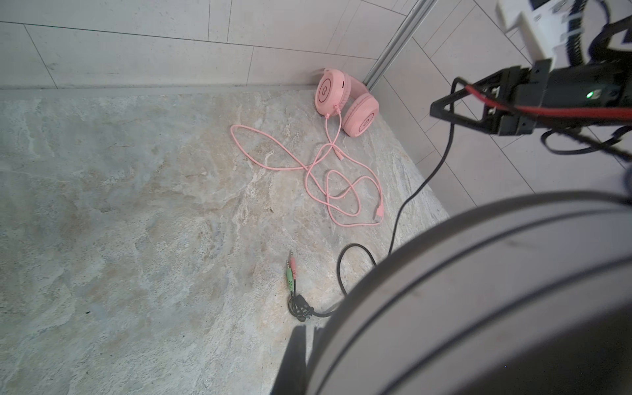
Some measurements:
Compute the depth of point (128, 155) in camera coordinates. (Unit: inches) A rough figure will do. 13 in
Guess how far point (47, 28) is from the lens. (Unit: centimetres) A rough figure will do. 30 cm
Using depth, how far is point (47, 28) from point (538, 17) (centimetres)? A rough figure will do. 59 cm
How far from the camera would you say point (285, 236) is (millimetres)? 396 mm
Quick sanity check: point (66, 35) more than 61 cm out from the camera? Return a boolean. false
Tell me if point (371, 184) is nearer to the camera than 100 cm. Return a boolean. true
